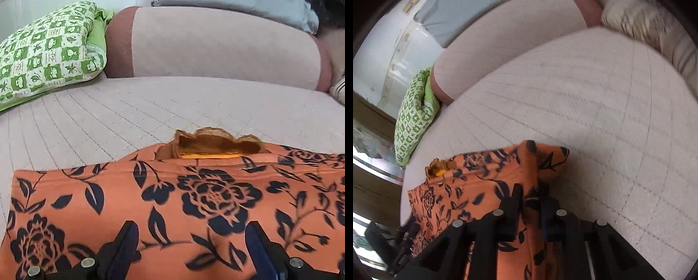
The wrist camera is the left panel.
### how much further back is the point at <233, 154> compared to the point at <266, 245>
0.151 m behind.

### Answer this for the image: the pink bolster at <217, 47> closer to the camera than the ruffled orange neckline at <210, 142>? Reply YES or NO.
NO.

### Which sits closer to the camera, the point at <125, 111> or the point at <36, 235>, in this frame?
That's the point at <36, 235>.

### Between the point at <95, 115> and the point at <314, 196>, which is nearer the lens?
the point at <314, 196>

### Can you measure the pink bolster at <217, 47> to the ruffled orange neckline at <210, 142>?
Around 0.394 m, point to point.

